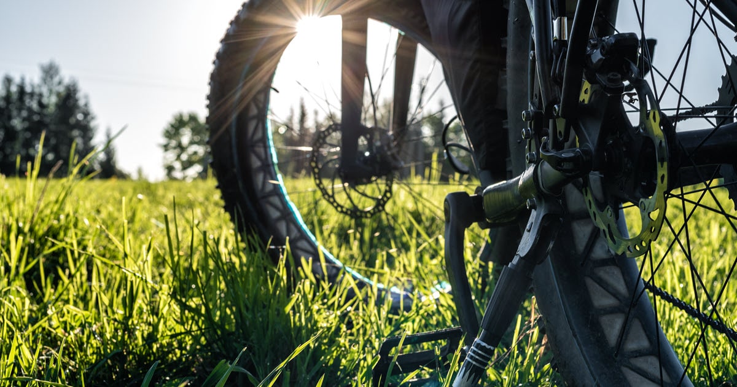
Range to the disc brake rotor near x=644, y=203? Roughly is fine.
32 inches

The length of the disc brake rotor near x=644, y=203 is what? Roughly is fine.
6 inches

